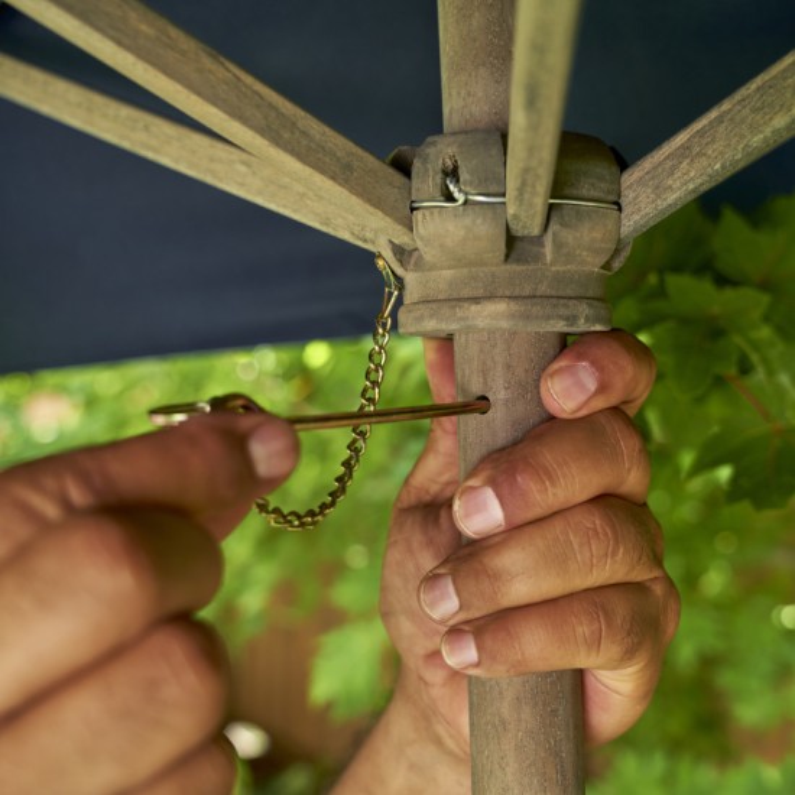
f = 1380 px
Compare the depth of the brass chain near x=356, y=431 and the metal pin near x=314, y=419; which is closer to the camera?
the metal pin
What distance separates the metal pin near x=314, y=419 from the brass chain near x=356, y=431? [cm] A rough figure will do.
7 centimeters
